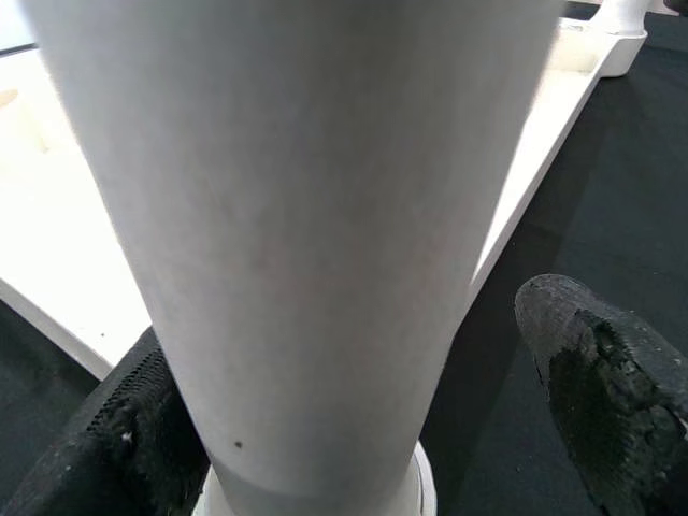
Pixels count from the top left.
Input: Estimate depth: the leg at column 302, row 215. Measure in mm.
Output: 47 millimeters
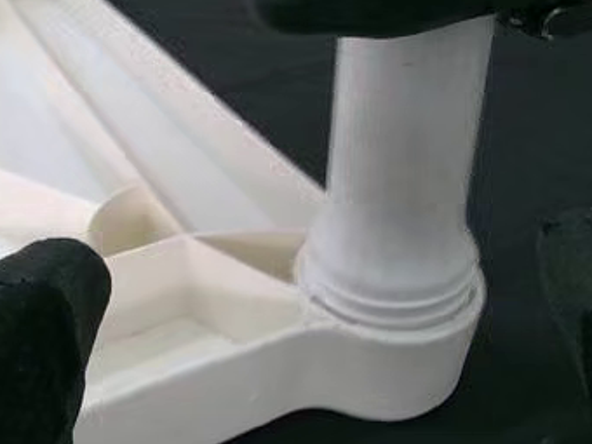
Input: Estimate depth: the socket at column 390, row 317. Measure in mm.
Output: 183 millimeters
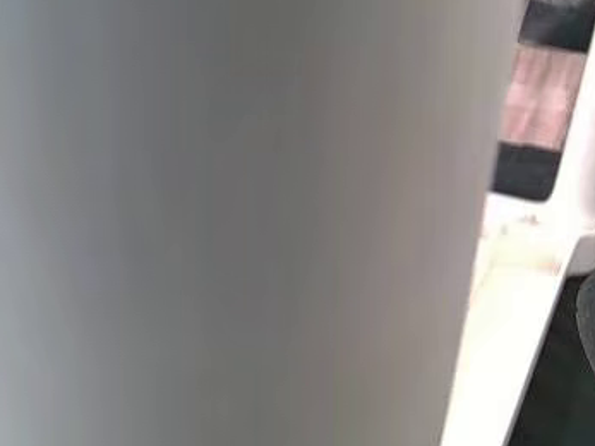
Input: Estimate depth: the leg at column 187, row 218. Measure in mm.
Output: 50 millimeters
